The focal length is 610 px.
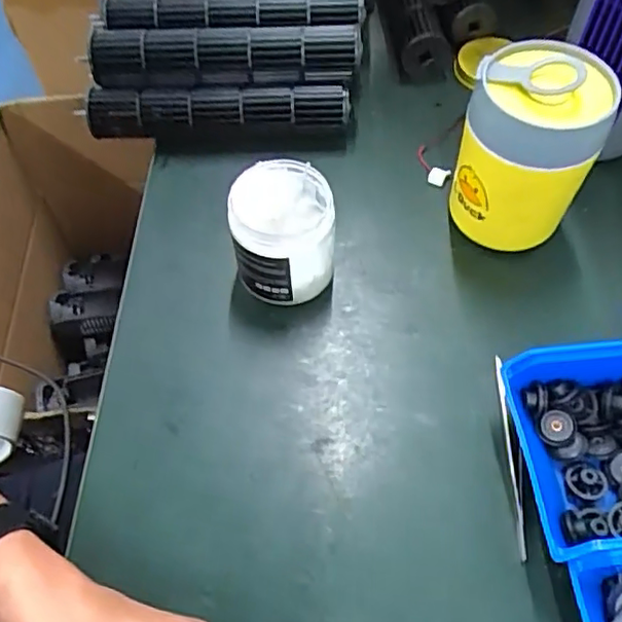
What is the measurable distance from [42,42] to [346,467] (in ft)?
3.809

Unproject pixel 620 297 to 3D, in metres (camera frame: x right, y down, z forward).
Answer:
(0.236, -0.010, 0.468)

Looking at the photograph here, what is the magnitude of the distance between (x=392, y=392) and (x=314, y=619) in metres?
0.155

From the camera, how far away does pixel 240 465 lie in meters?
0.407

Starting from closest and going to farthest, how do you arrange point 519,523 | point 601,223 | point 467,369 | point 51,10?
point 519,523 → point 467,369 → point 601,223 → point 51,10

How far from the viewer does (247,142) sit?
550 millimetres

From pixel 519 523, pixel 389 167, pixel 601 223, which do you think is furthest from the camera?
pixel 389 167

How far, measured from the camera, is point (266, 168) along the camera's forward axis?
1.445ft

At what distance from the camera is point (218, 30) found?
0.516 meters

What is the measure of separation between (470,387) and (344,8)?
0.355 m

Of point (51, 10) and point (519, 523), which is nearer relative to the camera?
point (519, 523)

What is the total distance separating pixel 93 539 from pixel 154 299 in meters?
0.185

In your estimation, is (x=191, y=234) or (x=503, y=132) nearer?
(x=503, y=132)

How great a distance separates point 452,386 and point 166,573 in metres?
0.226

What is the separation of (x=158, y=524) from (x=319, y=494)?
103 millimetres

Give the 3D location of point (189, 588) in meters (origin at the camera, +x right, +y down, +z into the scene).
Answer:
(-0.071, 0.163, 0.360)

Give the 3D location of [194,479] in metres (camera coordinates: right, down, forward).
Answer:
(-0.076, 0.111, 0.402)

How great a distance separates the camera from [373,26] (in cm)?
60.9

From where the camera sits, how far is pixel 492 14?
60.0 centimetres

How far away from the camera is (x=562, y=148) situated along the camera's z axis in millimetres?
395

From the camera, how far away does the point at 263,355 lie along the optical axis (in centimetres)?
45.5

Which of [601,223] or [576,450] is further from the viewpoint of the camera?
[601,223]

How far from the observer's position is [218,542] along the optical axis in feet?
1.236
